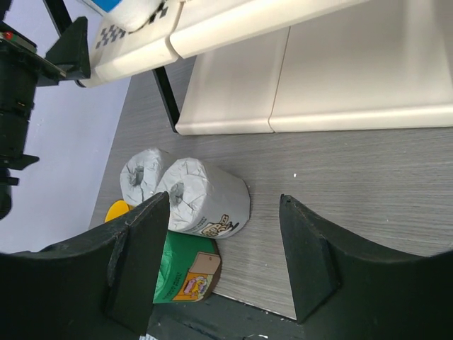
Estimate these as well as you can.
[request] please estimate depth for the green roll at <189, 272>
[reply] about 37.9 cm
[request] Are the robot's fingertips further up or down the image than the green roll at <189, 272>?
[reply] up
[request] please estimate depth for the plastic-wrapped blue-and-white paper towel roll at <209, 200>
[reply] about 35.7 cm
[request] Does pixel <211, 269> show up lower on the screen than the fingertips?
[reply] yes
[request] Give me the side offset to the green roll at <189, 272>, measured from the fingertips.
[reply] left 5.0 cm
